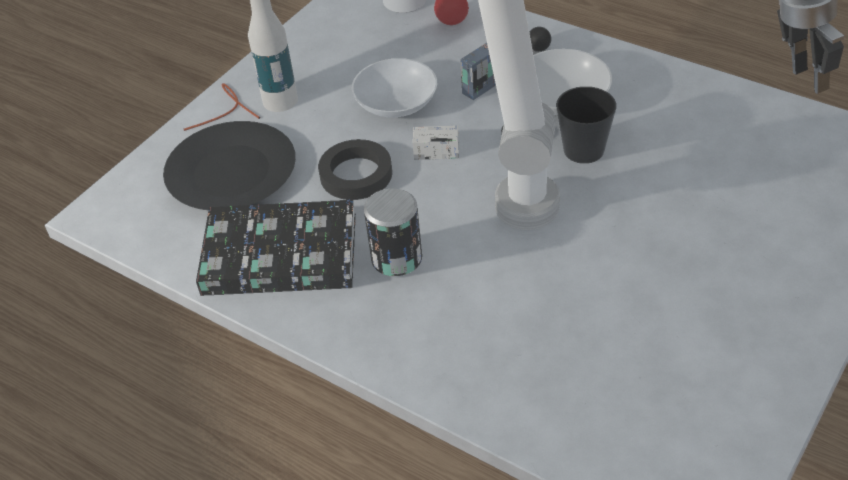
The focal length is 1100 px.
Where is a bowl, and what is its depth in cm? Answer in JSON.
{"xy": [394, 87], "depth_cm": 185.8}
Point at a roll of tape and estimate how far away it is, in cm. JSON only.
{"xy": [359, 185], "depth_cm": 166.8}
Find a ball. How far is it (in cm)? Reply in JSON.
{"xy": [540, 38], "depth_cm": 187.5}
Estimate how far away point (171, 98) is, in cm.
288.2
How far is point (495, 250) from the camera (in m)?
1.59
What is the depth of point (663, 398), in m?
1.39
